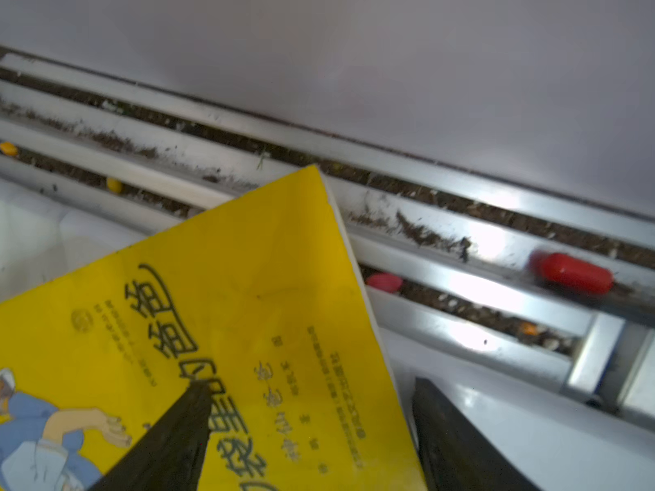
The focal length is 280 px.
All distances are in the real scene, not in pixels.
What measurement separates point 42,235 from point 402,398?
0.561ft

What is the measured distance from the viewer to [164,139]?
0.154 metres

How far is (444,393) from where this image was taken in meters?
0.100

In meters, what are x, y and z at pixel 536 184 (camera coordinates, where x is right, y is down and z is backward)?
(0.095, -0.027, -0.134)

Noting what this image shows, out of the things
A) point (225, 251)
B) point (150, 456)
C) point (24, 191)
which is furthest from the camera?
point (24, 191)

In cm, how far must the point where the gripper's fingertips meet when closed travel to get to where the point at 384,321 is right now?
4.3

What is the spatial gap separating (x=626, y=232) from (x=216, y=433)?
0.188 m

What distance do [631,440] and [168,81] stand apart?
0.242 meters

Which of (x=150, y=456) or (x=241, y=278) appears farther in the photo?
(x=241, y=278)

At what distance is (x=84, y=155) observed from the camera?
13.1 centimetres

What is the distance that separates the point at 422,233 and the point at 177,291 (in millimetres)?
112

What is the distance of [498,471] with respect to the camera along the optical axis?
6.2 cm

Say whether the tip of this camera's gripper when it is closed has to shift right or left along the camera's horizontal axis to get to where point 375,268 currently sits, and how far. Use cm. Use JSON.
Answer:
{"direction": "right", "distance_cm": 2.8}

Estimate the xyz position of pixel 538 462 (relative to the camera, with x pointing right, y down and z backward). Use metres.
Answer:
(0.069, 0.067, -0.098)

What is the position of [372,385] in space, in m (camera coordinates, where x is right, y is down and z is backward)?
(0.014, 0.042, -0.091)

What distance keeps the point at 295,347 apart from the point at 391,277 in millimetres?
50

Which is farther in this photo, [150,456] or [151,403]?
[151,403]

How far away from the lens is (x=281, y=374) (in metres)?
0.093

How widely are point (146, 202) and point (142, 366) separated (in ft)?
0.249

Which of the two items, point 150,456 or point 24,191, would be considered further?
point 24,191

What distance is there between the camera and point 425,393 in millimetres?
89

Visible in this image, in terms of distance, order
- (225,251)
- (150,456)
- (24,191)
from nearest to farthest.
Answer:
(150,456), (225,251), (24,191)

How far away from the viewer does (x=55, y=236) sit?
0.119 m

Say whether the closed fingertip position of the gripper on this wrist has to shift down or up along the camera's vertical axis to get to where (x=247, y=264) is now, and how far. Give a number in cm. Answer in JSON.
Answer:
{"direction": "up", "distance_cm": 4.2}

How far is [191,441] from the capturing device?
0.265ft

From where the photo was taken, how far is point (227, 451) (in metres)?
0.099

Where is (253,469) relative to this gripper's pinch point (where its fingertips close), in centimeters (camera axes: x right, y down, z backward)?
(-1.8, 2.7, -0.3)
